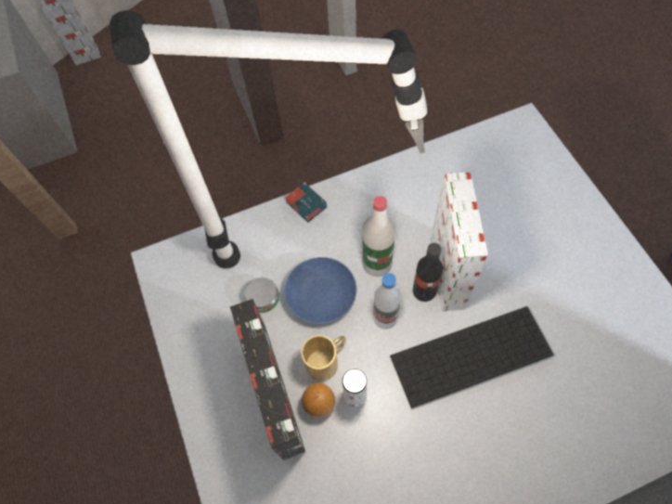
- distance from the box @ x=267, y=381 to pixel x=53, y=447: 5 feet
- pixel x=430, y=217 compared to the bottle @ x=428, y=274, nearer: The bottle @ x=428, y=274
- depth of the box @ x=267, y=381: 4 feet
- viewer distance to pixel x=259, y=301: 5 feet
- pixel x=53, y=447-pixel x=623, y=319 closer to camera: Pixel x=623, y=319
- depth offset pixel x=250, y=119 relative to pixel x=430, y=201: 4 feet
